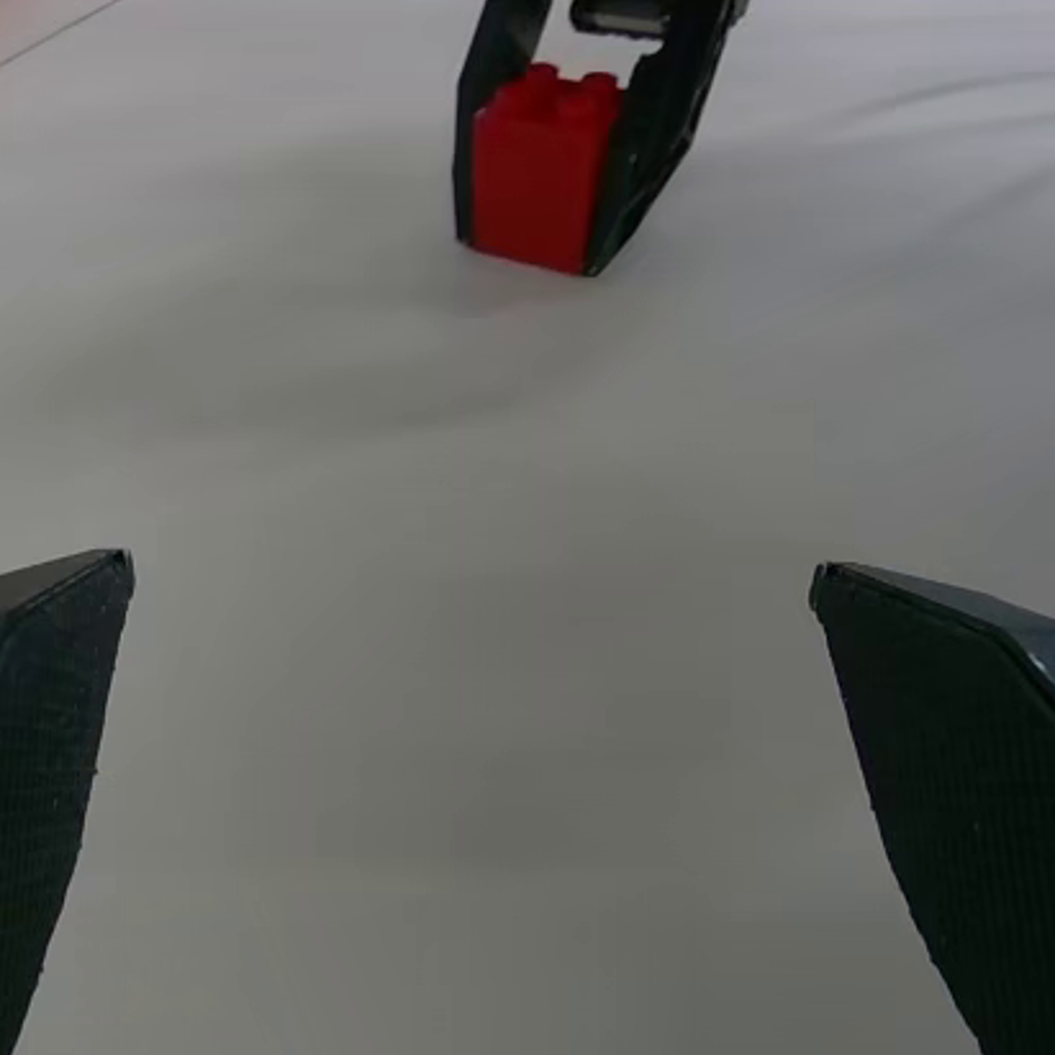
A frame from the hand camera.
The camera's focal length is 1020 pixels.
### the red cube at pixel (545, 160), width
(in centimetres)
Close to 3.3 centimetres.

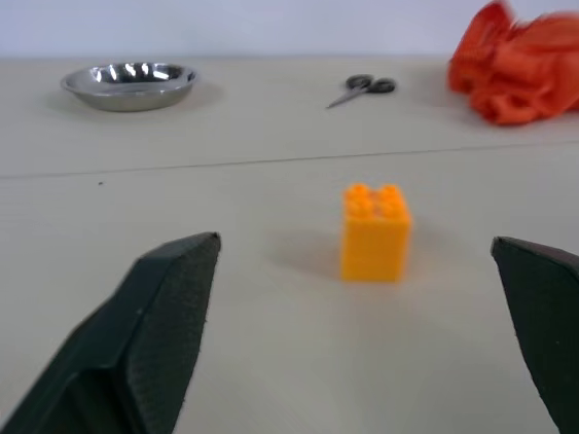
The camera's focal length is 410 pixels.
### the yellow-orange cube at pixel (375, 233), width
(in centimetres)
Close to 3.3 centimetres.

